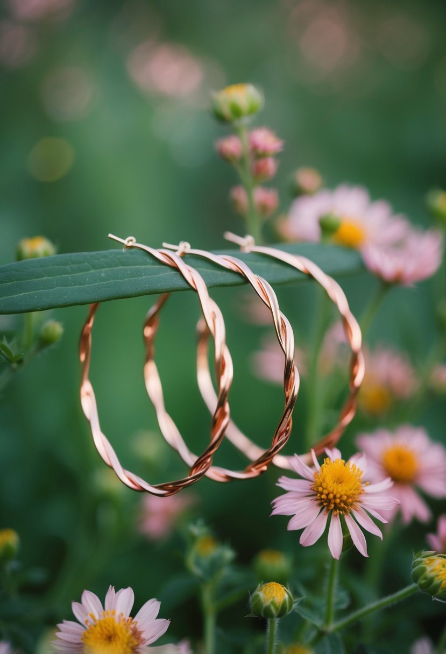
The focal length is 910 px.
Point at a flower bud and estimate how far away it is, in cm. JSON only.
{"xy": [236, 102], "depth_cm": 22.9}
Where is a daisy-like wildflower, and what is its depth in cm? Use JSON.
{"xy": [333, 500], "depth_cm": 17.1}
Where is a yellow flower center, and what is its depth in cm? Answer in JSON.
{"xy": [338, 486], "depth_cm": 17.1}
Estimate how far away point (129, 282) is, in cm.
18.1
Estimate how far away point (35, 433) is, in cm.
27.4
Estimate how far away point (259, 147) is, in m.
0.233
